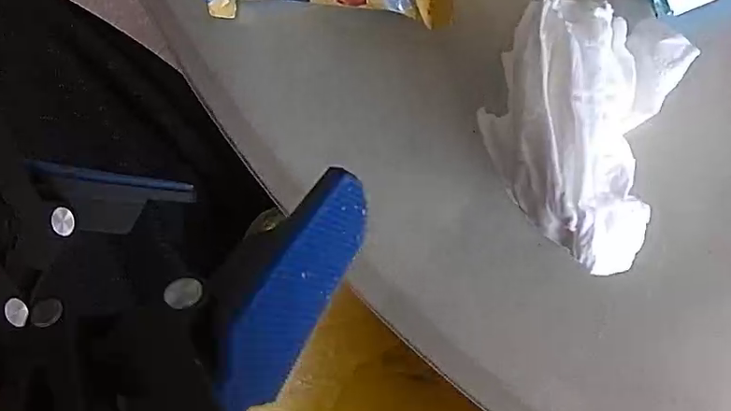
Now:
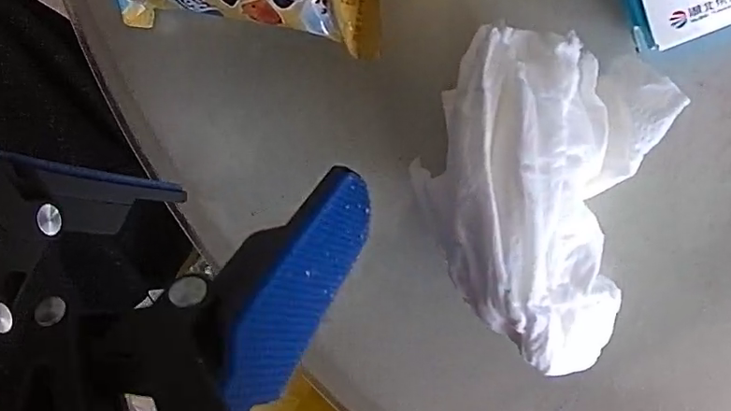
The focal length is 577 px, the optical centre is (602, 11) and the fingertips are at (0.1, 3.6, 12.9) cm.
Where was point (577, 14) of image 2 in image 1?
out of view
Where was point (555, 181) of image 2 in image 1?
[596, 111]
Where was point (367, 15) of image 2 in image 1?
out of view
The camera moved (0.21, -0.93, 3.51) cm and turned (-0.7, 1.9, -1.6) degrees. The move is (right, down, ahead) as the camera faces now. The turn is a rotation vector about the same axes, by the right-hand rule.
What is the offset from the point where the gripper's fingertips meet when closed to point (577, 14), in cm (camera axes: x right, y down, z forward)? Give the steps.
In image 1: out of view, so can't triangulate
Depth ≈ 14.7 cm
Right of the camera = (x − centre x) × depth / focal length = (577 − 602) × 14.7 / 577 = -0.6 cm
Down from the camera = (y − centre y) × depth / focal length = (14 − 11) × 14.7 / 577 = 0.1 cm
Offset = (right, down, depth) − fingertips = (-0.6, 0.1, 14.7) − (0.1, 3.6, 12.9) = (-0.7, -3.5, 1.8) cm
Would the fingertips close on that exact spot? no
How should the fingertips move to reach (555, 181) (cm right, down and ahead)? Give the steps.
In image 1: (596, 111)
Lens distortion: small
Corrected for the turn = (596, 111) rotated by (0.7, -1.9, 1.6) degrees = (574, 103)
Parallax in y = 103 − 181 = -78 px
Pixels from centre = 103 − 11 = 92 px
Depth = (focal length × move down − pixels from centre × move ahead) / parallax = (577 × (-0.93) − 92 × 3.51) / (-78) = (-536.61 − 322.92) / (-78) = -859.53 / (-78) = 11.0 cm
Right of the camera = (x − centre x) × depth / focal length = (555 − 602) × 11.0 / 577 = -0.9 cm
Down from the camera = (y − centre y) × depth / focal length = (181 − 11) × 11.0 / 577 = 3.2 cm
Offset = (right, down, depth) − fingertips = (-0.9, 3.2, 11.0) − (0.1, 3.6, 12.9) = (-1.0, -0.4, -1.9) cm
Would the fingertips close on that exact spot? yes
